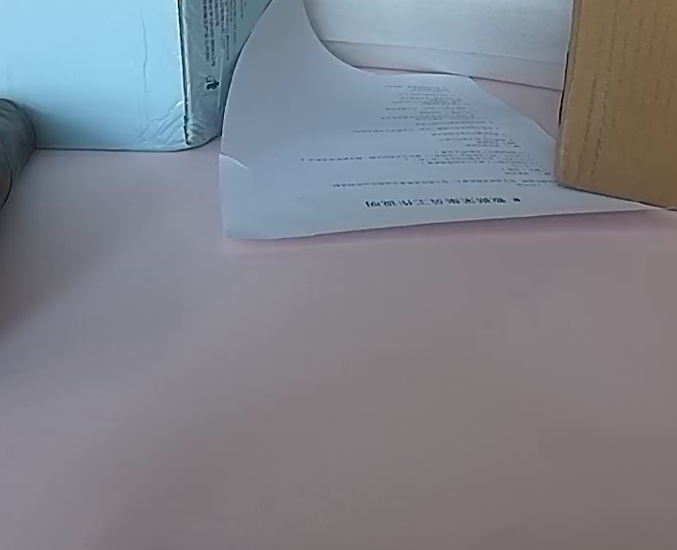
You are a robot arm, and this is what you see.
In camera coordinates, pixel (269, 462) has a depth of 18.7 centimetres.
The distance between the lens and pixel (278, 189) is 33.7 centimetres.
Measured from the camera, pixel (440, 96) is 49.1 centimetres away.
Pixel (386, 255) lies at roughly 28.8 centimetres from the camera.
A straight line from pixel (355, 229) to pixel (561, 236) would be 9.0 centimetres long.
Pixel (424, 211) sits 32.1 centimetres from the camera.
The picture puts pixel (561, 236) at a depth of 30.8 centimetres.
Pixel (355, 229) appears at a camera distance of 30.4 centimetres.
